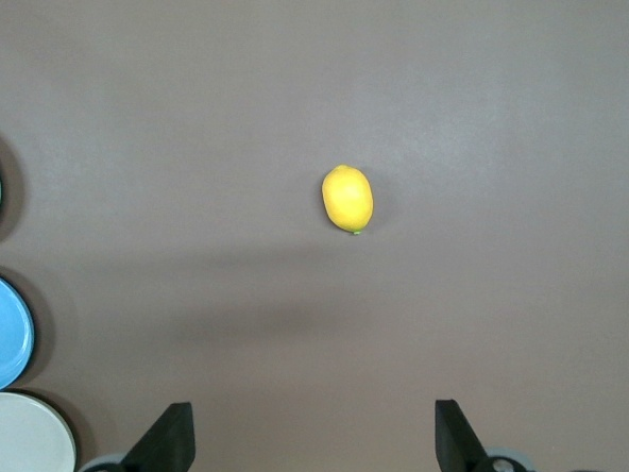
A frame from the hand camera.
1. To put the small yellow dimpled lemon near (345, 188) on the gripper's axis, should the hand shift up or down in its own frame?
Go up.
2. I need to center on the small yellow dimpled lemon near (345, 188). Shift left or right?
Hmm, right.
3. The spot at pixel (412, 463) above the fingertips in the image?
No.
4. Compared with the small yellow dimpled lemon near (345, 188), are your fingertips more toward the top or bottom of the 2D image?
The fingertips are closer to the bottom edge than the small yellow dimpled lemon near (345, 188).
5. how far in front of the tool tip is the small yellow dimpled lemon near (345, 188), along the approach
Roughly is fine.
14 inches along the approach axis.
